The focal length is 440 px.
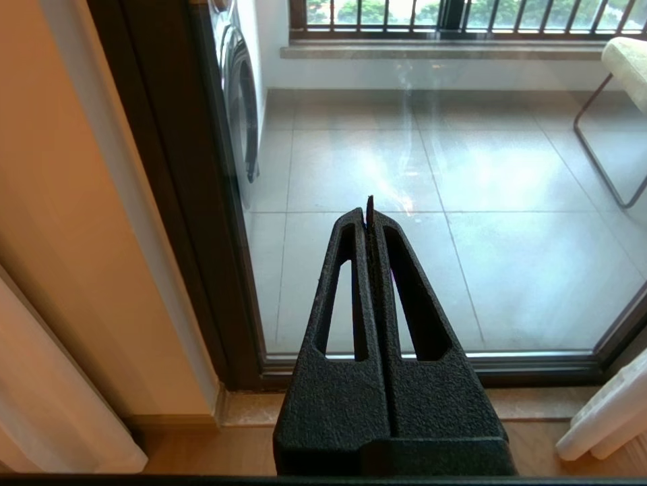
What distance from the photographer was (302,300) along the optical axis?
0.92m

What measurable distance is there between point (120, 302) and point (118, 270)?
0.07 meters

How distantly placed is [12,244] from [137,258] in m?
0.15

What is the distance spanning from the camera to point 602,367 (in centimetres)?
108.5

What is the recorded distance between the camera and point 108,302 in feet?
2.13

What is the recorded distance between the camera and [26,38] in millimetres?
382

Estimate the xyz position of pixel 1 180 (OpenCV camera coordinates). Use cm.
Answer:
(-35.7, -6.9, 48.5)

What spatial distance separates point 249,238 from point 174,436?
0.55m

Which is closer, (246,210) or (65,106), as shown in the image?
(65,106)

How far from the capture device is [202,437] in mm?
1017

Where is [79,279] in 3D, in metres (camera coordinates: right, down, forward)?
(-0.339, 0.050, 0.607)

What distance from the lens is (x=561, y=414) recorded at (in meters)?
1.04

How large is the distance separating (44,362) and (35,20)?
1.403ft

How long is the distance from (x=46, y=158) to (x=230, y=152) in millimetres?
224

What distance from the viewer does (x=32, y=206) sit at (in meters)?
0.51

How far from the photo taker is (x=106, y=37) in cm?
46.3

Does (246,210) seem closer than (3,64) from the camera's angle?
No

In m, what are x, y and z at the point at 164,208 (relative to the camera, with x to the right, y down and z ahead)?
(-0.230, -0.049, 0.638)

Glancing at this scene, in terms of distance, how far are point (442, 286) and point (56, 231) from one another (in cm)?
68.8

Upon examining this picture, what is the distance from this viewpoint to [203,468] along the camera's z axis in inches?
38.01
